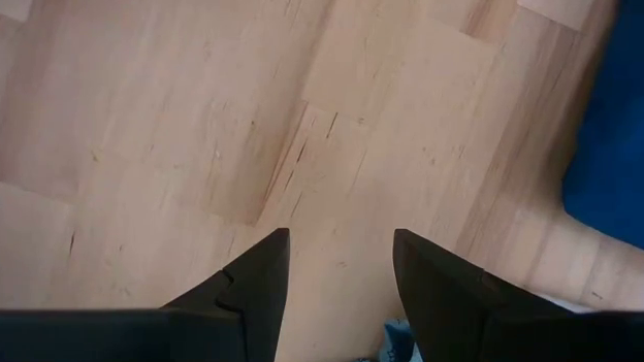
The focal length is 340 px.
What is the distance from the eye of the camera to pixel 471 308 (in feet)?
0.21

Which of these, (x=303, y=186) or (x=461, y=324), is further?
(x=303, y=186)

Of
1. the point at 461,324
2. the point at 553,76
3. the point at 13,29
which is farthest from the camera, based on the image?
the point at 553,76

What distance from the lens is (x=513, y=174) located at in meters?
0.19

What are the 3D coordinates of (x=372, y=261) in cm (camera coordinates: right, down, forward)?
(2.8, 4.5, 18.6)

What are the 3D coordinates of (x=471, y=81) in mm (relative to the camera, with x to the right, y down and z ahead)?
(82, -54, 184)

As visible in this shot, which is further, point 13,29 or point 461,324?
point 13,29

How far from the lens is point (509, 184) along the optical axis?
190 mm

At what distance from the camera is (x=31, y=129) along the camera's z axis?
6.43 inches

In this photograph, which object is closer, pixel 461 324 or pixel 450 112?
pixel 461 324

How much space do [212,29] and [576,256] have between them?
241 mm

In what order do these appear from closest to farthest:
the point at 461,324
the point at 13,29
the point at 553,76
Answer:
the point at 461,324 < the point at 13,29 < the point at 553,76

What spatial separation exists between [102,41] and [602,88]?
25.3 cm

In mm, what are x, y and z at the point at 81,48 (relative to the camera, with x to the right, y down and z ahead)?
(-120, -66, 163)

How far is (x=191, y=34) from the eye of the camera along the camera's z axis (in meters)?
0.17

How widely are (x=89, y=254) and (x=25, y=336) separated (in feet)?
0.55

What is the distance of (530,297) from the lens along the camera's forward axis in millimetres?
64

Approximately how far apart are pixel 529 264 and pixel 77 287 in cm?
25.0

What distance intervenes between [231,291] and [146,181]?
13.2 centimetres

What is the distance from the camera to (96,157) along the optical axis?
6.59 inches

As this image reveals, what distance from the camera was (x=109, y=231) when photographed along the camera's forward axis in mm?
171

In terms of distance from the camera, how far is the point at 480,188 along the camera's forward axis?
7.43 inches

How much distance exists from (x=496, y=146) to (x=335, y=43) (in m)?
0.11
